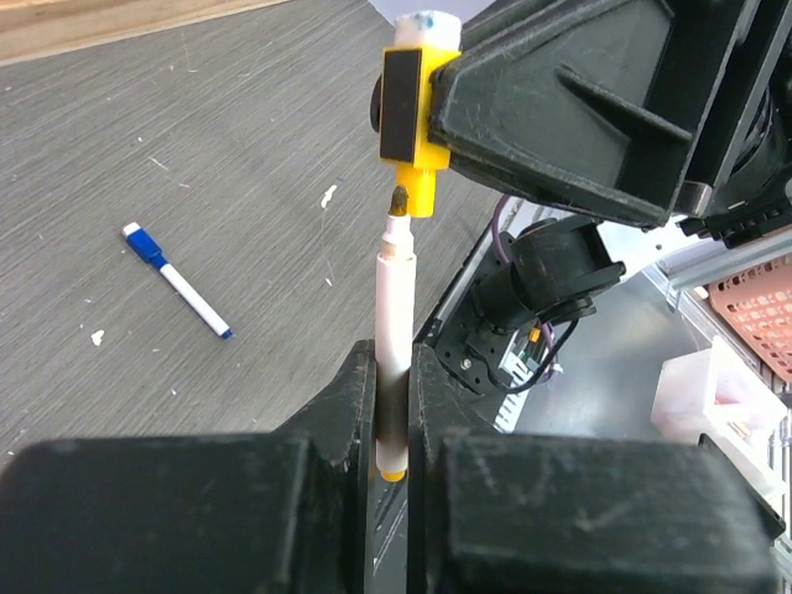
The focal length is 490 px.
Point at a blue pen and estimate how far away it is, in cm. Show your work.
Position in the image: (139, 240)
Edge pixels: (126, 225), (226, 338)
Span in pixels = sqrt((226 - 126)^2 + (338 - 225)^2) = 151 px
True span ≈ 11.1 cm
Distance = focal length * true span / span in pixels = 490 * 11.1 / 151 = 36.0 cm
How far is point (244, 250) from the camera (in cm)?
40.7
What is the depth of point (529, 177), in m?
0.117
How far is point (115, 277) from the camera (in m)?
0.349
